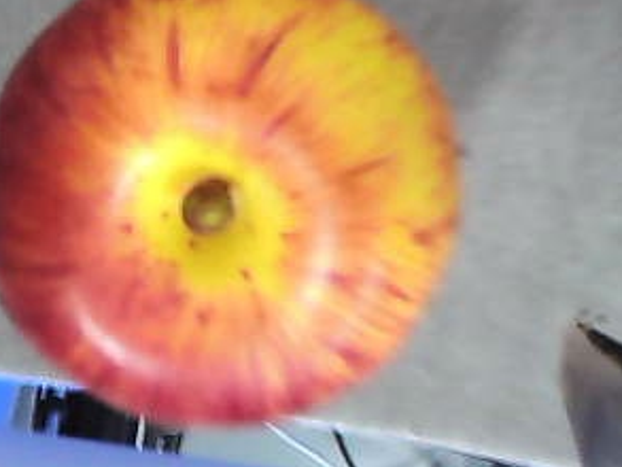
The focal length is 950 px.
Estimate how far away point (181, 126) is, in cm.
12.7
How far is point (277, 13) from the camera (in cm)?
12.9
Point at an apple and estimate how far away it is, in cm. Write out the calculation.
Pixel: (219, 185)
Edge pixels: (16, 69), (420, 311)
Size in the image = √((420 − 16)² + (311 − 69)²) = 471 px
True size ≈ 6.8 cm
Distance from the camera = focal length × true size / size in the image = 950 × 6.8 / 471 = 13.7 cm
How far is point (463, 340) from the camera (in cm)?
21.4
